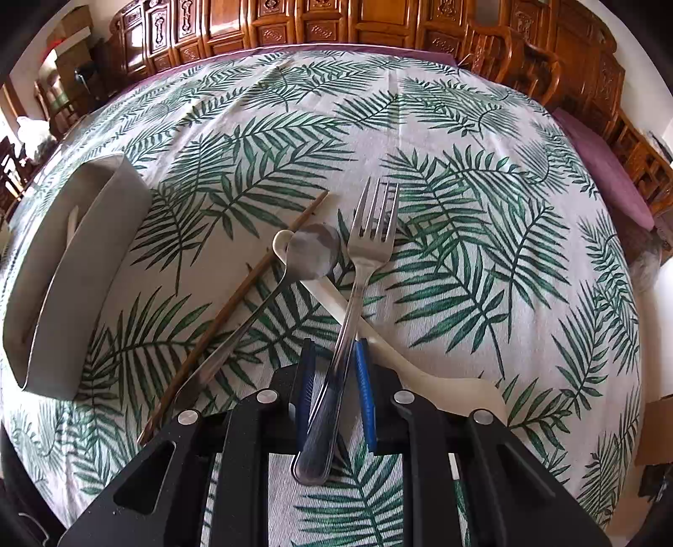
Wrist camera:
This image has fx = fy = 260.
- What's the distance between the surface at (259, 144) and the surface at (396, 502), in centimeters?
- That's roughly 27.7 centimeters.
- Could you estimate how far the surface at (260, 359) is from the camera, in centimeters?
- Looks like 12.7 centimeters.
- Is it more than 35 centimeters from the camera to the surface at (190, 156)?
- no
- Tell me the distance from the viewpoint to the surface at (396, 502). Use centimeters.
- Around 9.4 centimeters.
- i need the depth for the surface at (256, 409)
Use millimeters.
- 68 millimeters from the camera.
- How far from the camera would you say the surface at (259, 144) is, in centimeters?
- Close to 20.1 centimeters.
